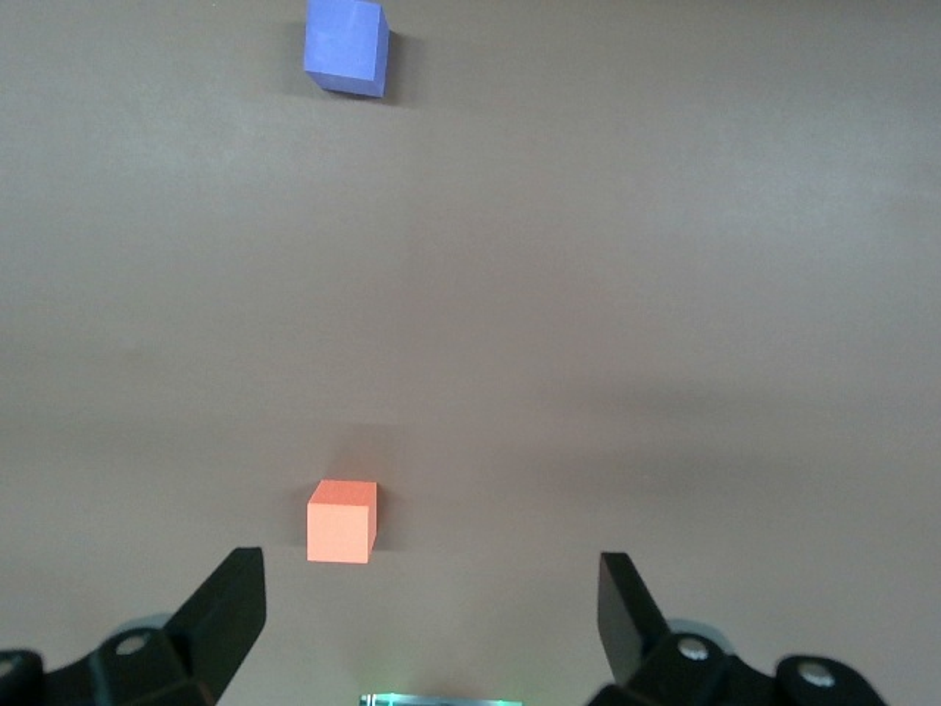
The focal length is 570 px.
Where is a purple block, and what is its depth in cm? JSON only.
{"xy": [346, 44], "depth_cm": 48.0}
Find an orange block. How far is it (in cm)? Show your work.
Position in the image: (341, 521)
Opposite edges: (341, 480), (341, 562)
Size in the image = 562 - 480 = 82 px
Physical size: about 8.3 cm
Depth = focal length * physical size / size in the image = 570 * 8.3 / 82 = 57.7 cm
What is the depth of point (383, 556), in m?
0.63
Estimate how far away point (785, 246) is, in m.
0.58
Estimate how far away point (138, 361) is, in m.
0.58
